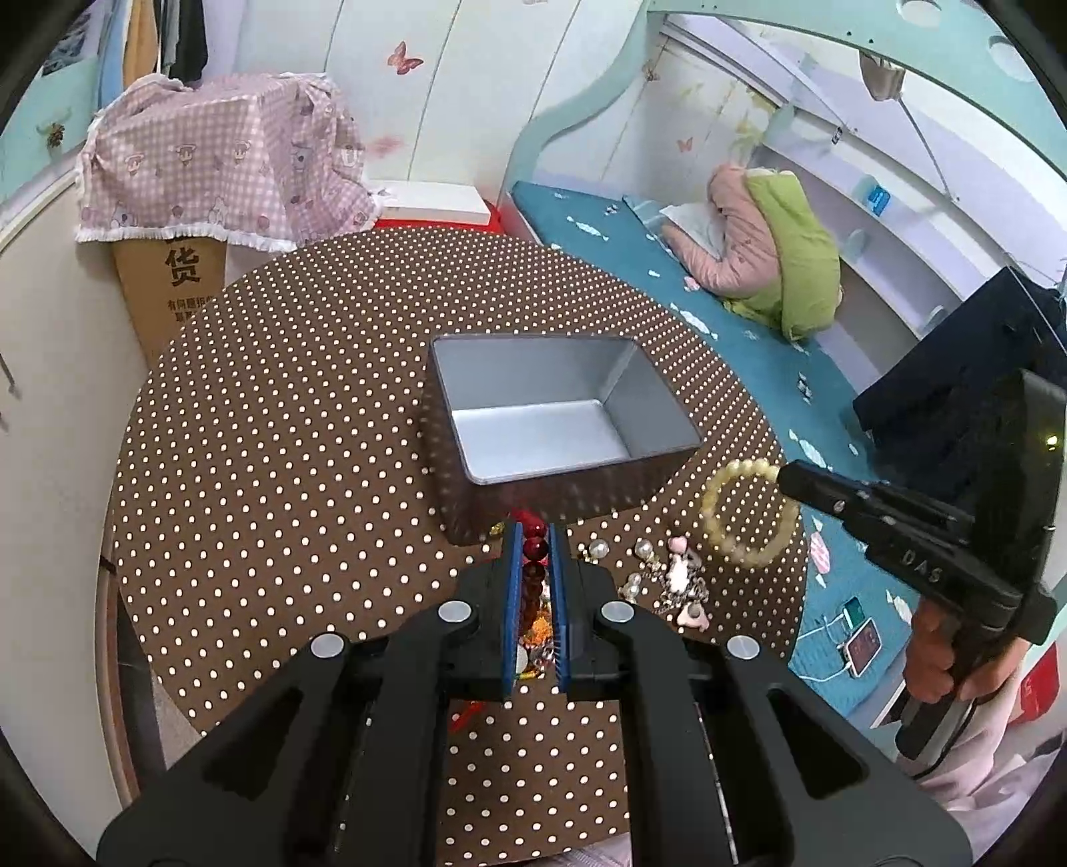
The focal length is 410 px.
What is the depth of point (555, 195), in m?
1.421
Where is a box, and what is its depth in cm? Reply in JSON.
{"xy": [553, 425], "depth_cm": 28.9}
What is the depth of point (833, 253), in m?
1.065
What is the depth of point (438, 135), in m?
1.195
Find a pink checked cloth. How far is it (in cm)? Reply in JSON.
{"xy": [253, 161], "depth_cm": 51.6}
